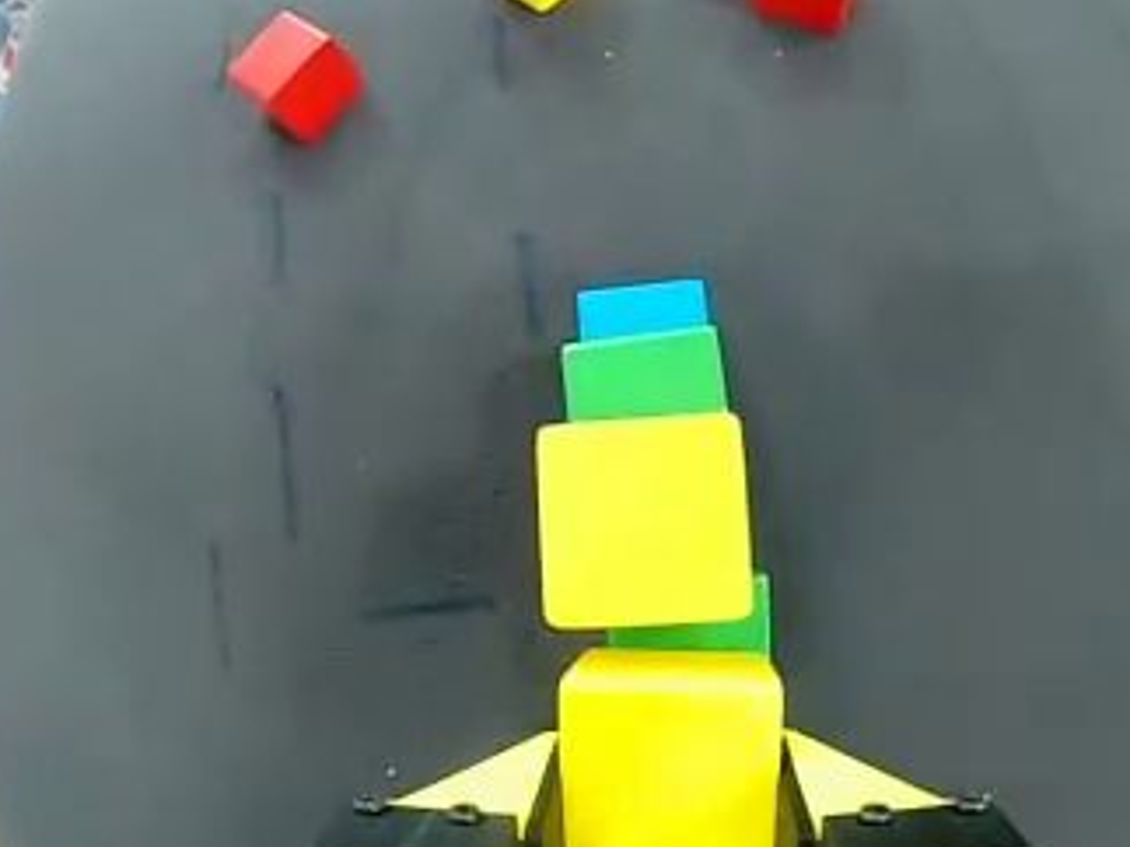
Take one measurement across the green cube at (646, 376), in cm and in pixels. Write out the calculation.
Physical size ≈ 3.1 cm
Endpoints: (563, 387), (723, 367)
Size in the image = √((723 - 563)² + (387 - 367)²) = 161 px
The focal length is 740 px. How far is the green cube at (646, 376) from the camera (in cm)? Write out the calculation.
Distance from the camera = focal length × physical size / size in the image = 740 × 3.1 / 161 = 14.2 cm
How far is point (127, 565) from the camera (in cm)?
20.4
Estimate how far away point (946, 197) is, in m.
0.201
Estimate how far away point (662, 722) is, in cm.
9.7
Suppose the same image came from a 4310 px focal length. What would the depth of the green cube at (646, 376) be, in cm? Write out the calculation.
Distance from the camera = focal length × physical size / size in the image = 4310 × 3.1 / 161 = 83.0 cm
